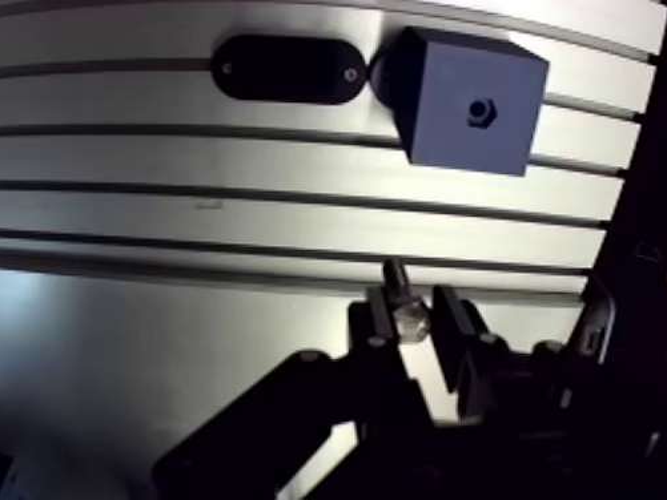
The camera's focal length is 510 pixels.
1. More than 60 cm between the camera and the spot at pixel (x=661, y=29)?
No
2. how far is it the blue cube at (x=463, y=99) to the spot at pixel (x=661, y=29)
19.9 cm
3. how far is it the spot at pixel (x=562, y=210) to the spot at pixel (x=495, y=190)
6.4 cm
4. For the blue cube at (x=463, y=99) and the spot at pixel (x=127, y=197), which is farther from the camera?
The spot at pixel (x=127, y=197)
5. Which is the far one, the spot at pixel (x=242, y=124) or the spot at pixel (x=207, y=298)?
The spot at pixel (x=207, y=298)
